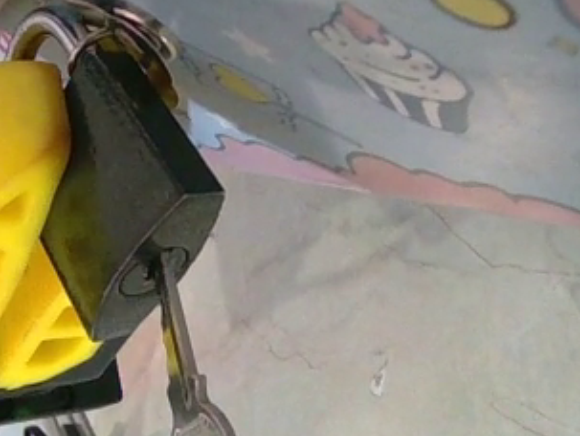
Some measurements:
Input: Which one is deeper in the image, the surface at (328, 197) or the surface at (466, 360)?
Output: The surface at (328, 197).
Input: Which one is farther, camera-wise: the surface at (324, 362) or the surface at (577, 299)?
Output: The surface at (324, 362).
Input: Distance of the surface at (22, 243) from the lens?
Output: 10.6 cm.
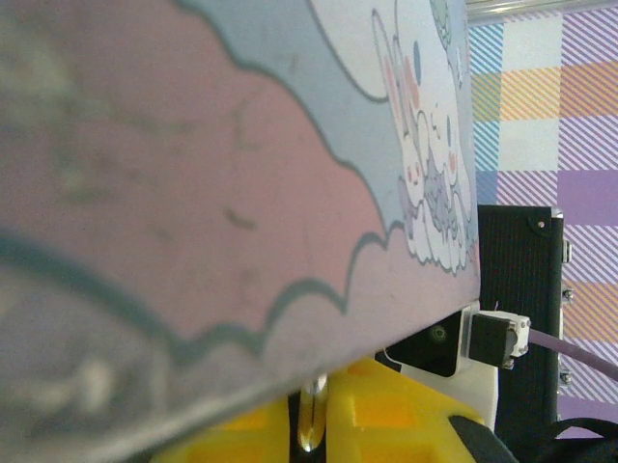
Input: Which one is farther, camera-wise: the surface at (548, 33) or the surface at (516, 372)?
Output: The surface at (548, 33).
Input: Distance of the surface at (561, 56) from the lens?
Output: 63.3 cm.
